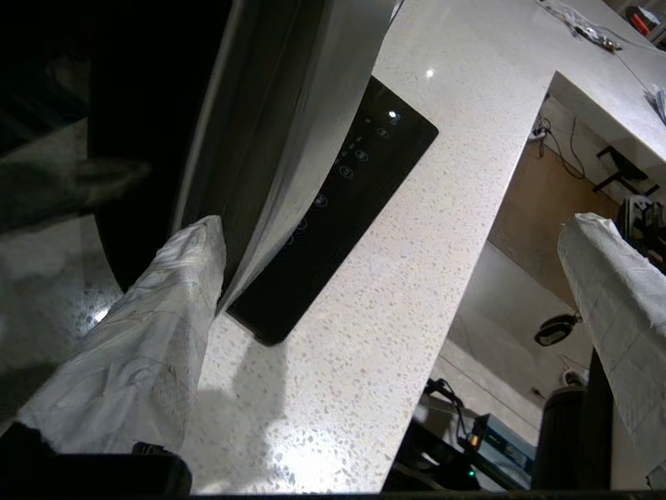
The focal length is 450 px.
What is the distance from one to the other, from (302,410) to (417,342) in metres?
0.106

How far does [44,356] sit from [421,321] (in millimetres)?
243

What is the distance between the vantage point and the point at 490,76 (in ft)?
1.965

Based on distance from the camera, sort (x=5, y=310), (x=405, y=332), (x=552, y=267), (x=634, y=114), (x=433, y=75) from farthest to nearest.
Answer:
(x=552, y=267)
(x=634, y=114)
(x=433, y=75)
(x=405, y=332)
(x=5, y=310)

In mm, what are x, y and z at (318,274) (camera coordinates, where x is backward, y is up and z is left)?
(-326, -18, 11)

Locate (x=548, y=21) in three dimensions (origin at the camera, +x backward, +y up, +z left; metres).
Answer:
(-0.795, 0.412, -0.389)

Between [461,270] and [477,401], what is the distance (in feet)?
3.565

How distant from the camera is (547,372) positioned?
4.952 ft

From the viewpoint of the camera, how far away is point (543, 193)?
6.604 ft

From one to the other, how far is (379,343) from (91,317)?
0.183 m

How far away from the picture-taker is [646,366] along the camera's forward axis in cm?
8.7

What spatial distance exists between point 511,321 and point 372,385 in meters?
1.396

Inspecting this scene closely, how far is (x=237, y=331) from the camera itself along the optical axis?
0.284 metres

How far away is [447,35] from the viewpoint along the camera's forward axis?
1.964ft

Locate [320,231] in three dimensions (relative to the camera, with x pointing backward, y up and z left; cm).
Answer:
(-34.6, 1.4, 1.0)

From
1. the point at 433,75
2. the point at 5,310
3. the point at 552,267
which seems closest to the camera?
the point at 5,310

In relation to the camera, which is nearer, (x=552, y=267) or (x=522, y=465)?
(x=522, y=465)

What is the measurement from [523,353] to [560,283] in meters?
0.407

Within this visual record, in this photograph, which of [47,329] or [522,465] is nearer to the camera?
[47,329]

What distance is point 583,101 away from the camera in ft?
2.337

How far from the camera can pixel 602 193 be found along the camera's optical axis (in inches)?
88.38

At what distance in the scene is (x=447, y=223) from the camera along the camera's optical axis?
1.376 feet

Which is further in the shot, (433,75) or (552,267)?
(552,267)
